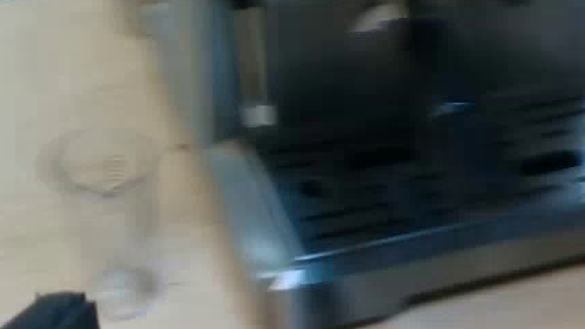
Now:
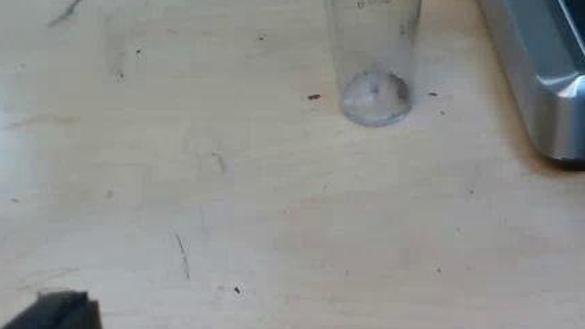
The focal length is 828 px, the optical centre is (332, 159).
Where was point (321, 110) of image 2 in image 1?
hidden
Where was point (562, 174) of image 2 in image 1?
out of view
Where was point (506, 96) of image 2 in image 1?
[238, 280]
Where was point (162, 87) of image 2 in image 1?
out of view
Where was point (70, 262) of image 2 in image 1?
out of view
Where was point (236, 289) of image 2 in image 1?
out of view
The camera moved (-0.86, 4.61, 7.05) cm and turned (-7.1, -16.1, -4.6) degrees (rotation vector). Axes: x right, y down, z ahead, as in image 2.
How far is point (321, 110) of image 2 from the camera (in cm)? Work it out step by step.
Match in image 1: hidden, so can't triangulate
Depth ≈ 45.1 cm
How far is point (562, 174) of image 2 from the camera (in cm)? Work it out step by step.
Match in image 1: out of view, so can't triangulate
Depth ≈ 41.2 cm
